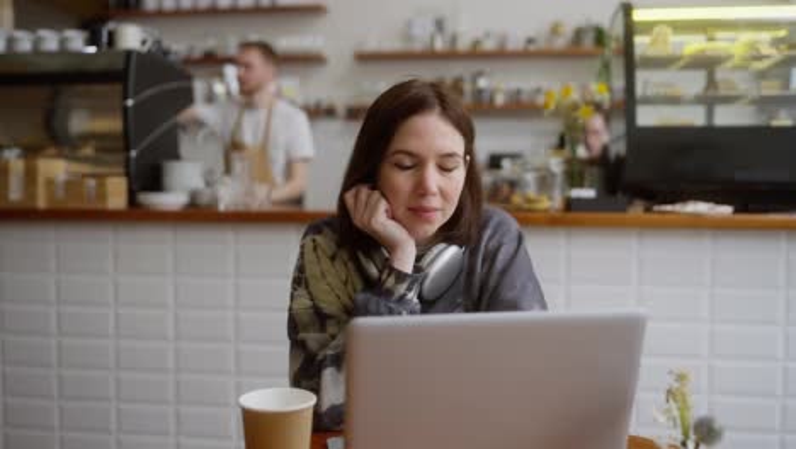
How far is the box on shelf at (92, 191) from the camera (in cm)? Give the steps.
Opposite edges: (46, 189), (127, 192)
True size ≈ 27.0 cm
Apparent size = √((127 − 46)² + (192 − 189)²) = 81 px
Focal length ≈ 700 px
Depth = focal length × true size / apparent size = 700 × 27.0 / 81 = 233.3 cm
